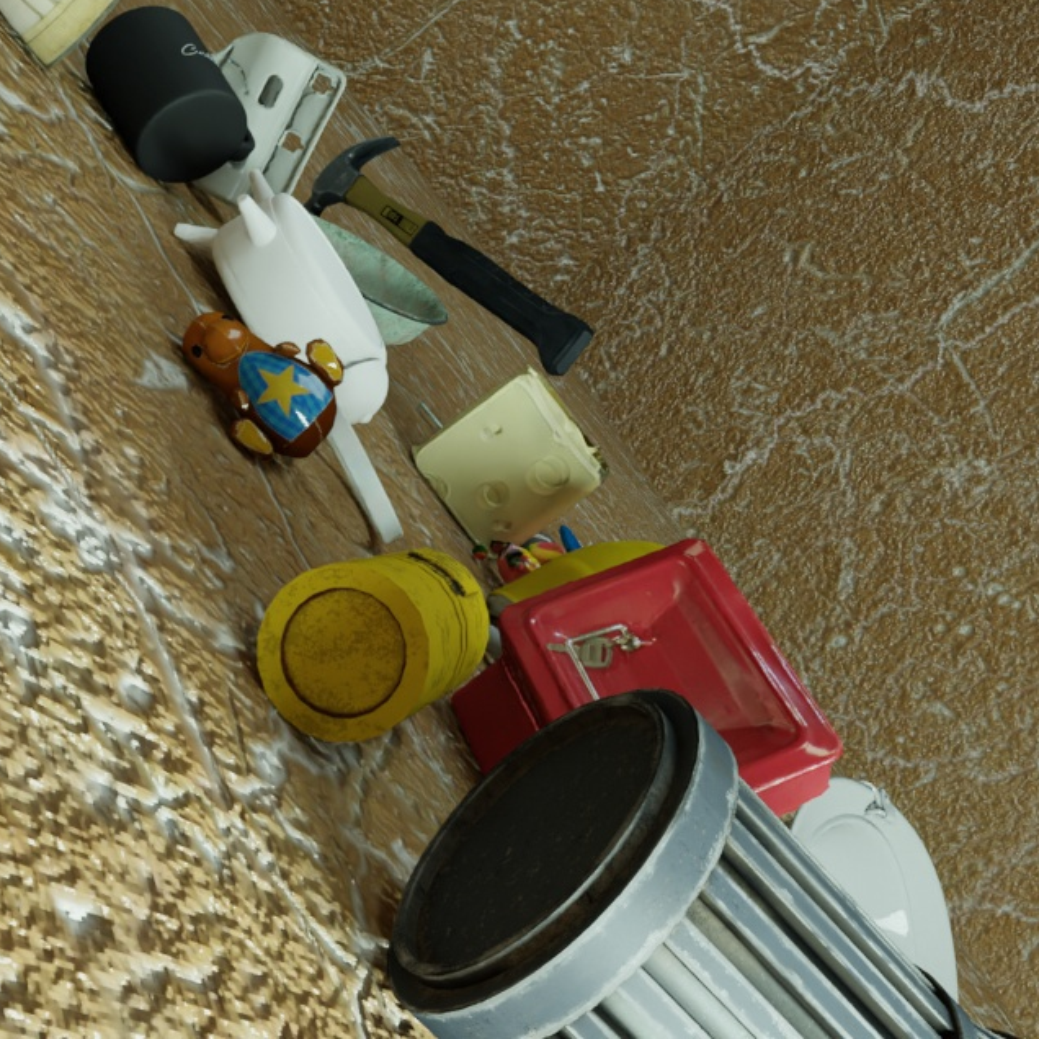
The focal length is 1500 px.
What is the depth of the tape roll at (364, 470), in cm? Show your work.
Edges: (333, 422), (394, 542)
Real size across the line of sight ≈ 7.7 cm
Apparent size = √((394 - 333)² + (542 - 422)²) = 135 px
Distance = focal length × real size / apparent size = 1500 × 7.7 / 135 = 85.6 cm
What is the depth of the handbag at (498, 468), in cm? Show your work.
Edges: (449, 512), (574, 420)
Real size across the line of sight ≈ 11.9 cm
Apparent size = √((574 - 449)² + (512 - 420)²) = 155 px
Distance = focal length × real size / apparent size = 1500 × 11.9 / 155 = 115.2 cm
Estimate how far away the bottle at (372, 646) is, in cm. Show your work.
Edges: (256, 642), (491, 642)
Real size across the line of sight ≈ 10.3 cm
Apparent size = 491 - 256 = 235 px
Distance = focal length × real size / apparent size = 1500 × 10.3 / 235 = 65.7 cm
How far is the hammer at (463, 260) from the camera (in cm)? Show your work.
Edges: (331, 161), (592, 337)
Real size across the line of sight ≈ 26.2 cm
Apparent size = √((592 - 331)² + (337 - 161)²) = 315 px
Distance = focal length × real size / apparent size = 1500 × 26.2 / 315 = 124.8 cm
